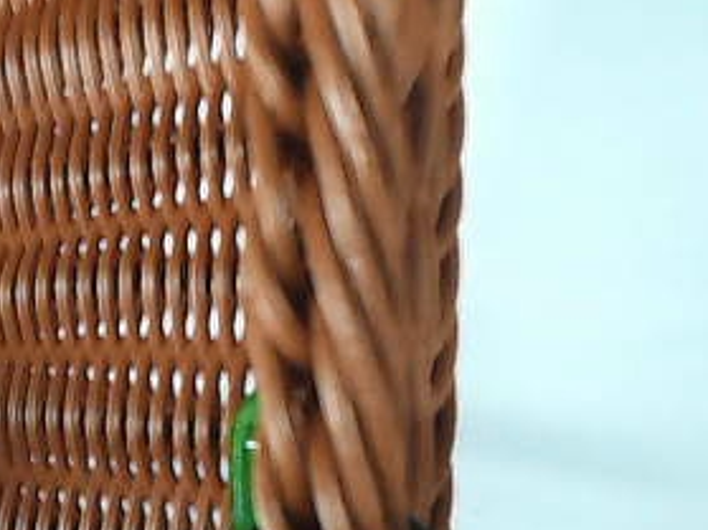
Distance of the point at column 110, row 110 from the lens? ~22.1 centimeters
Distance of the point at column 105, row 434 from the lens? ~21.4 centimeters
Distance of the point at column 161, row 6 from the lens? ~21.6 centimeters
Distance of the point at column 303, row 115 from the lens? ~10.6 centimeters
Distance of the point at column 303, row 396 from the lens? ~10.4 centimeters
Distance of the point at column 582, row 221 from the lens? ~32.3 centimeters
